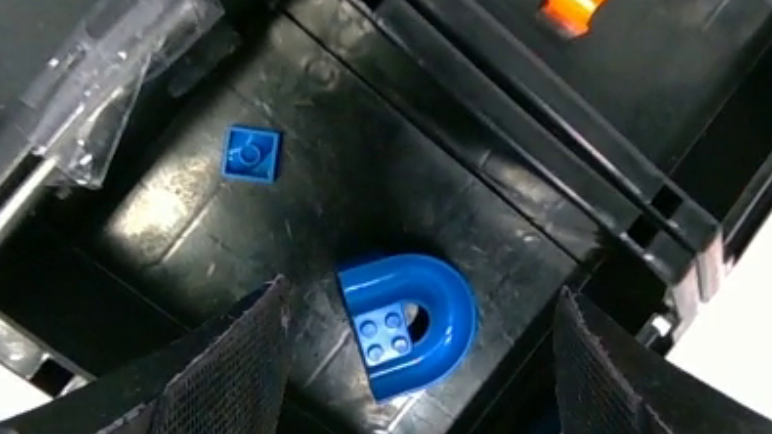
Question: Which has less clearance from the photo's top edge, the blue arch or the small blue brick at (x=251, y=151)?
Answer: the small blue brick

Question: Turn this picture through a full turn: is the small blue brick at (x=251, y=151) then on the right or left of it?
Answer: left

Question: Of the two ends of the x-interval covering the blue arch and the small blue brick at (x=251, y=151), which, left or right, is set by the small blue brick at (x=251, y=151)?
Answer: left

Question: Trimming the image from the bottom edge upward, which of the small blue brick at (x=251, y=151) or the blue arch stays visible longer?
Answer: the small blue brick

